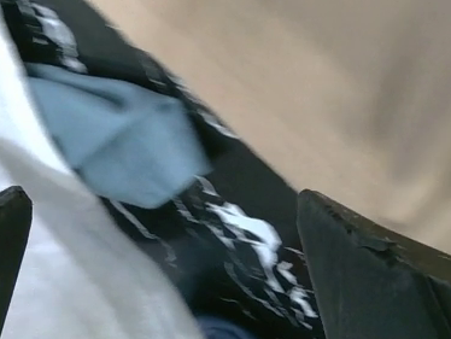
Prompt: If a printed copy of the photo were rotated by 180 degrees once, where would the blue-grey garment at 128,139 be, left or right?
Response: right

Prompt: To hold on to the blue-grey garment at 128,139 for as long as possible while panning, which way should the camera go, left or right?
Response: left

